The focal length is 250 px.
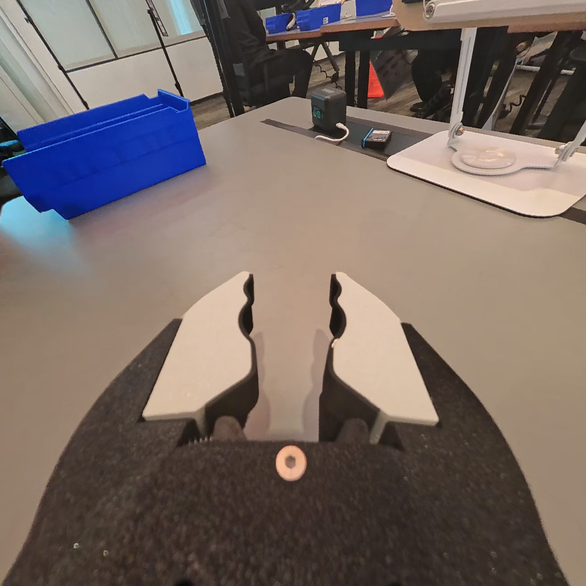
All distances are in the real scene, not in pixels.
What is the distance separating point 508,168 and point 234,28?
2.478m

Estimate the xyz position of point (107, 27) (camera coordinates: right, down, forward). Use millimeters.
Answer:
(-2487, -3570, 3303)

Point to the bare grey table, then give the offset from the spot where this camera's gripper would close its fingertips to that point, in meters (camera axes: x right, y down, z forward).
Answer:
(317,228), offset (0.030, -0.071, 0.163)

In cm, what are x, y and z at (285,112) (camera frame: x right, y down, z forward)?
(-1.9, -46.9, 63.8)

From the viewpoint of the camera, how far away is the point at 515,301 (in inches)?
8.02

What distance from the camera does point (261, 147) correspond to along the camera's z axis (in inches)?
19.96

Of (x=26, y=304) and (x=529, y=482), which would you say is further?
(x=26, y=304)

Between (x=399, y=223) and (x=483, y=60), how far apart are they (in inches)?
89.27

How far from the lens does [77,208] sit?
419 mm

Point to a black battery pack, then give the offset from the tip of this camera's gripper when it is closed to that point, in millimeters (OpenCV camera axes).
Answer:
(377, 138), offset (147, -260, 284)

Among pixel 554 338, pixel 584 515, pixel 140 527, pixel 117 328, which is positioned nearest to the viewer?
pixel 140 527

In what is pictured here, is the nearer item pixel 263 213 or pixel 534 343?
pixel 534 343

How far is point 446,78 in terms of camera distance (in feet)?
6.606

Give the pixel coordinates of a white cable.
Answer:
(347, 133)

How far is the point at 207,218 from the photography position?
0.361 metres

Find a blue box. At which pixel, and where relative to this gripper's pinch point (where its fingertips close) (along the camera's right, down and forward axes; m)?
[104, 152], offset (-0.298, -0.213, 0.246)

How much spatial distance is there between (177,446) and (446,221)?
32.3 cm

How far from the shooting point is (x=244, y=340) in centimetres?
8.3

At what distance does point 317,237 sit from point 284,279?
7.3 centimetres

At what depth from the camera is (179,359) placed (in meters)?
0.075

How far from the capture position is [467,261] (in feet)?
0.782
